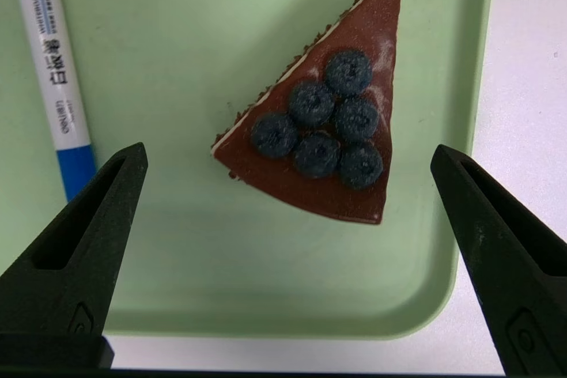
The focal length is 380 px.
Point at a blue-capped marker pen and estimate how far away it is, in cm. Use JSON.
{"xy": [46, 27], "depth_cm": 15.8}
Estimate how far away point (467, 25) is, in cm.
16.7
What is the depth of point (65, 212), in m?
0.086
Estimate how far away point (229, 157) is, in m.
0.139
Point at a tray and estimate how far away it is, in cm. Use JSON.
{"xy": [245, 268], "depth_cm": 19.5}
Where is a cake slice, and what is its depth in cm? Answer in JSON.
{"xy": [305, 147], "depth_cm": 13.1}
